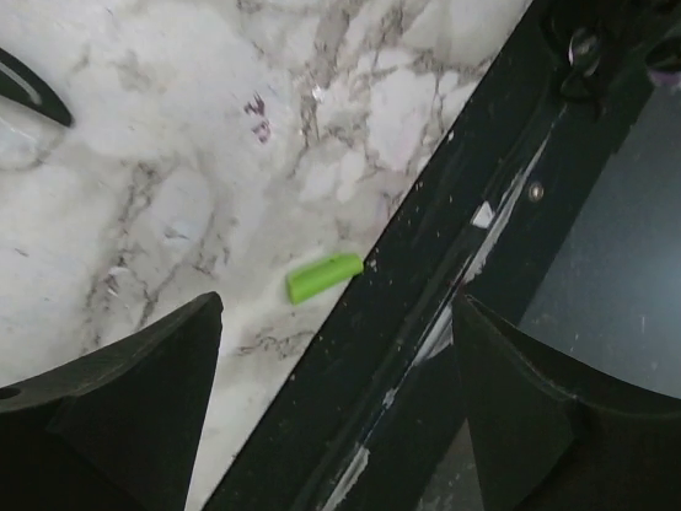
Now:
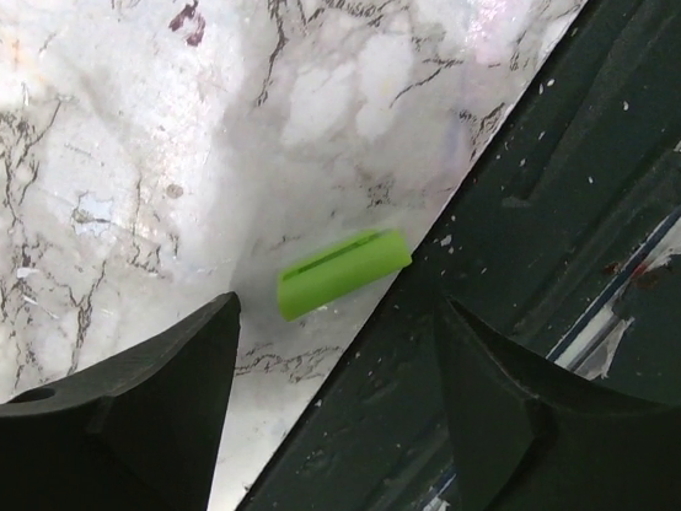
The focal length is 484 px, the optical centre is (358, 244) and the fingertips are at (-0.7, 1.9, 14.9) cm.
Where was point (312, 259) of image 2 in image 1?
[304, 270]
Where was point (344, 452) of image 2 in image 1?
[304, 418]
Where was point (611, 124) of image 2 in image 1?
[445, 207]
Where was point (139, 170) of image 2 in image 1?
[215, 207]
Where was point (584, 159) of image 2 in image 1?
[435, 223]
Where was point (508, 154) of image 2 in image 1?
[403, 217]
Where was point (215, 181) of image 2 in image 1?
[258, 218]
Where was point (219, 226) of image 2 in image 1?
[255, 246]
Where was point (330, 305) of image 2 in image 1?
[311, 299]
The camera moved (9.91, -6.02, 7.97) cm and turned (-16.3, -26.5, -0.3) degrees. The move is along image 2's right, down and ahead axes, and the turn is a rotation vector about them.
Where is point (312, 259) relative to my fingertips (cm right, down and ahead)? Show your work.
In image 1: (304, 270)
Lens distortion: small
Without the rotation = (304, 270) rotated by (16.3, 26.5, 0.3) degrees = (539, 125)
Shift in x = 539 − 312 = 227 px
Pixels from centre = 539 − 358 = 181 px
Depth = (focal length × move right − pixels from centre × move ahead) / shift = (484 × 9.91 − 181 × 7.97) / 227 = (4796.44 − 1442.57) / 227 = 3353.87 / 227 = 14.8 cm
Right of the camera = (x − centre x) × depth / focal length = (312 − 358) × 14.8 / 484 = -1.4 cm
Down from the camera = (y − centre y) × depth / focal length = (259 − 244) × 14.8 / 484 = 0.5 cm
From the fingertips = (right, down, depth) − fingertips = (-1.4, 0.5, 14.8) − (-0.7, 1.9, 14.9) = (-0.7, -1.4, -0.1) cm
Between the fingers? maybe
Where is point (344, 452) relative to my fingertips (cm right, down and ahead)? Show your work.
In image 1: (304, 418)
Lens distortion: small
Without the rotation = (304, 418) rotated by (16.3, 26.5, 0.3) degrees = (533, 277)
Shift in x = 533 − 344 = 189 px
Pixels from centre = 533 − 358 = 175 px
Depth = (focal length × move right − pixels from centre × move ahead) / shift = (484 × 9.91 − 175 × 7.97) / 189 = (4796.44 − 1394.75) / 189 = 3401.69 / 189 = 18.0 cm
Right of the camera = (x − centre x) × depth / focal length = (344 − 358) × 18.0 / 484 = -0.5 cm
Down from the camera = (y − centre y) × depth / focal length = (452 − 244) × 18.0 / 484 = 7.7 cm
From the fingertips = (right, down, depth) − fingertips = (-0.5, 7.7, 18.0) − (-0.7, 1.9, 14.9) = (0.2, 5.8, 3.1) cm
Between the fingers? no
